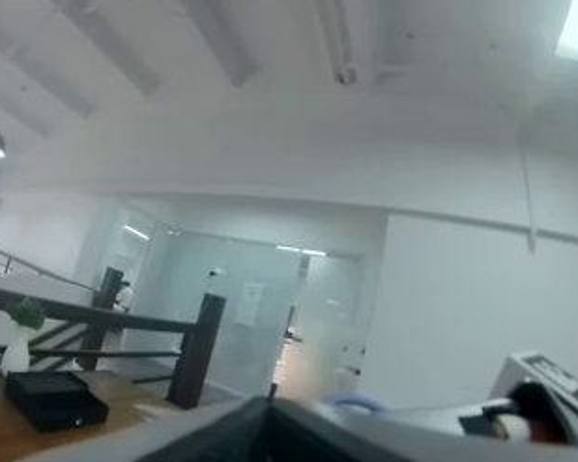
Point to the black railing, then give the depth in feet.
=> (193, 348), 6.5 feet
